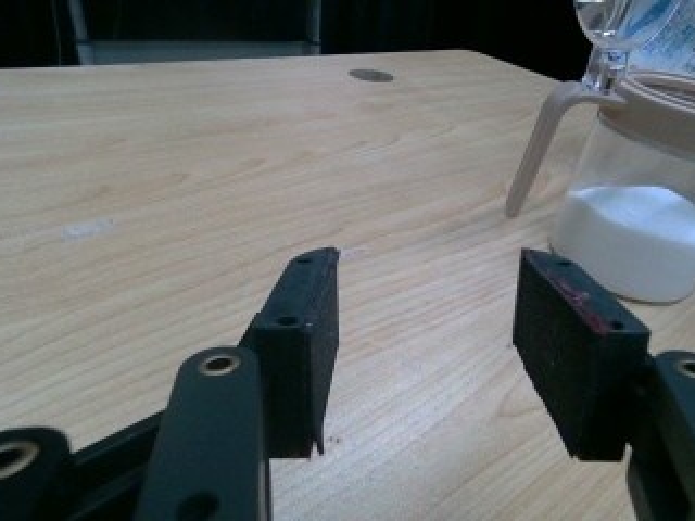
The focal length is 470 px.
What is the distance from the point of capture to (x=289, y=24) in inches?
66.18

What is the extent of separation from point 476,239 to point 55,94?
334 millimetres

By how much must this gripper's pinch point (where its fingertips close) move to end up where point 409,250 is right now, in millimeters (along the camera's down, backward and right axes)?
(-13, -132, 14)

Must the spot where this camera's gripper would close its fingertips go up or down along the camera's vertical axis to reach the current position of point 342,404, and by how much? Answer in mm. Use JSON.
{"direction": "down", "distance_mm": 42}

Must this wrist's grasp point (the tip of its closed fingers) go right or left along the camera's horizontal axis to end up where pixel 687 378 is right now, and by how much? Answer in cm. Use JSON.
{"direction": "right", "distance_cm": 2.9}

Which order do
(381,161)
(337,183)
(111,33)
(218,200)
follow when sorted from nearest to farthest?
(218,200)
(337,183)
(381,161)
(111,33)

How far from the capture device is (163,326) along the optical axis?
0.188m

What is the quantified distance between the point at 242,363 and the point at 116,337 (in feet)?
0.435

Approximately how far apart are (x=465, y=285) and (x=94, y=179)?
21.4cm

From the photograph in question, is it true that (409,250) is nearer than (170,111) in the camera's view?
Yes

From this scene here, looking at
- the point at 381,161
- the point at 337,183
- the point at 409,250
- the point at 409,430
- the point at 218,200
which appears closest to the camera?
the point at 409,430

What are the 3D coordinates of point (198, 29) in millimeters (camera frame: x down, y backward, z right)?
(-747, -1555, -477)

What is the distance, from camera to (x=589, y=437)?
7.3 cm

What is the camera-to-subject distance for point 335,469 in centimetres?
14.5

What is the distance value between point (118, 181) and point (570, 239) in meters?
0.250

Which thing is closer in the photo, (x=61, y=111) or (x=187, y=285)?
(x=187, y=285)

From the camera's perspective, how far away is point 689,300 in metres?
0.228

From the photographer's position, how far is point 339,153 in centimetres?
33.6

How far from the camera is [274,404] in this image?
0.077 m

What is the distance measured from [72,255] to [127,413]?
0.314ft

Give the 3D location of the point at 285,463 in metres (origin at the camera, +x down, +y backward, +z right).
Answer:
(0.062, -0.146, -0.019)

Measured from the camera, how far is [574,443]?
2.99 inches

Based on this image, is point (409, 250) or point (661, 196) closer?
point (661, 196)

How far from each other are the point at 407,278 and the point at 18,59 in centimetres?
164.4

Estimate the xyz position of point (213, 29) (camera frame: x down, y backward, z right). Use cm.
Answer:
(-75.9, -157.6, -43.4)

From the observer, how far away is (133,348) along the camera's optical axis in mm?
178

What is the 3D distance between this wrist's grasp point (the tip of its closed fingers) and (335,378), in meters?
0.074
